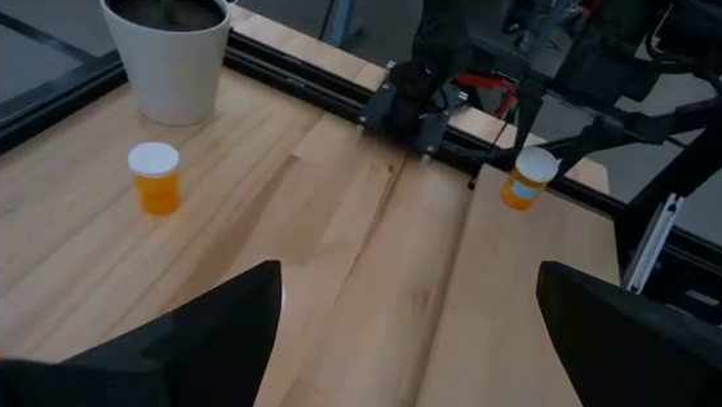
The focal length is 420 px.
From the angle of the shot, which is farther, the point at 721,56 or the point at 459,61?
the point at 459,61

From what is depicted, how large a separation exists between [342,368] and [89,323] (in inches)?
8.84

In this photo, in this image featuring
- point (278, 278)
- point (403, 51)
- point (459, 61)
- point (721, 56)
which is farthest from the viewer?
point (403, 51)

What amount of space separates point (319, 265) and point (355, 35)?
247.1 centimetres

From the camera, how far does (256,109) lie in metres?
0.616

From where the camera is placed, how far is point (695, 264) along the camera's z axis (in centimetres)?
59.5

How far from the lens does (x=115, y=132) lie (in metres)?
0.522

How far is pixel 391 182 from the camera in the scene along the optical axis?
57.7 centimetres

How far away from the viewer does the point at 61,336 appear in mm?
355

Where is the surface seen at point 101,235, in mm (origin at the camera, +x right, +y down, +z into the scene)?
(-258, 32, 424)

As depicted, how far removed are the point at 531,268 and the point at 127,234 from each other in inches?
17.25

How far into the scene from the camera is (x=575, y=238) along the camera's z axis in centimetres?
52.7

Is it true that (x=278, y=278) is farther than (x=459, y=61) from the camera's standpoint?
No

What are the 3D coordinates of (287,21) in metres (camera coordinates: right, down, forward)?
(-0.453, -1.128, 2.622)

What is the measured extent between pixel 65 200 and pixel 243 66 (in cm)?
33.2

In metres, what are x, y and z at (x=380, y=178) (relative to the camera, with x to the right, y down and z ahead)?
(0.027, -0.034, 0.577)

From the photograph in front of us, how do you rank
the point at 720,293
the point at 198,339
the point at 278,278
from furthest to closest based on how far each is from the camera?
the point at 720,293
the point at 278,278
the point at 198,339

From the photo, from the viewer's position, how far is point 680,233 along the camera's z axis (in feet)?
2.054

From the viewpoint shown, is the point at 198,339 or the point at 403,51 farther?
the point at 403,51

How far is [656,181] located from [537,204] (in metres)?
0.165

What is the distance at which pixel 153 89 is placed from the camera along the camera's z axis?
19.97 inches

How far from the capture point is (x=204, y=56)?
48.9cm

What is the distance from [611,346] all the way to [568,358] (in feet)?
0.052
